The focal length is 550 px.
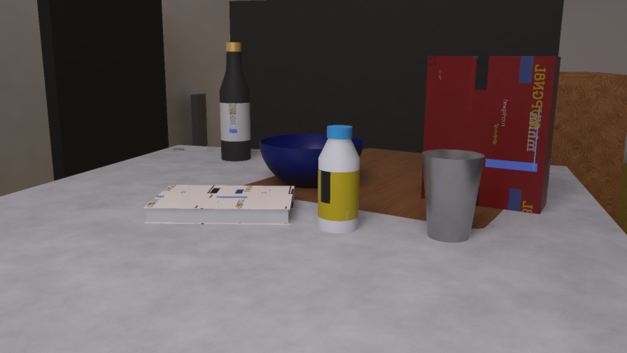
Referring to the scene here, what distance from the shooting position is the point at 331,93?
1.506m

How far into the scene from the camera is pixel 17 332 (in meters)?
0.408

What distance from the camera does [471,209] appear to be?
611mm

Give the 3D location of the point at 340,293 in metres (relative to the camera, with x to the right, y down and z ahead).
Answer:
(0.024, 0.103, 0.481)

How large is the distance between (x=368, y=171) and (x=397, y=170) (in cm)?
5.6

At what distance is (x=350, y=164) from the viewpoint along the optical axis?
0.631 metres

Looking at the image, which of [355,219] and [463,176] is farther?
[355,219]

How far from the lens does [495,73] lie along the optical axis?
2.378 ft

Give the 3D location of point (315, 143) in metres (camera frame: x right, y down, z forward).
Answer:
(0.004, -0.059, 0.966)

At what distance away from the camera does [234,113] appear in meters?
1.069

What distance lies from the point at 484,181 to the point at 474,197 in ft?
0.532

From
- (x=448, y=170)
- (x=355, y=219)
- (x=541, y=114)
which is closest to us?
(x=448, y=170)

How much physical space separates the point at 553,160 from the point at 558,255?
196.9 cm

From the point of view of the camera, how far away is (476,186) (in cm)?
60.4

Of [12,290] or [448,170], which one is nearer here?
[12,290]

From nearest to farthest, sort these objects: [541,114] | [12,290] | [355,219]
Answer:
[12,290] → [355,219] → [541,114]

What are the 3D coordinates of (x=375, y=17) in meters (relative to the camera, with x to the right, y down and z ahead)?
(0.162, -0.416, 1.433)

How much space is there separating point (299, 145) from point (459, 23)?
66.1 cm

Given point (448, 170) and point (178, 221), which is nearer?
point (448, 170)

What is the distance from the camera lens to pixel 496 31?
4.459 ft

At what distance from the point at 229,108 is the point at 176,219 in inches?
17.01

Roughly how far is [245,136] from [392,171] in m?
0.303

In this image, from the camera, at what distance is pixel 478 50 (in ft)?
4.525
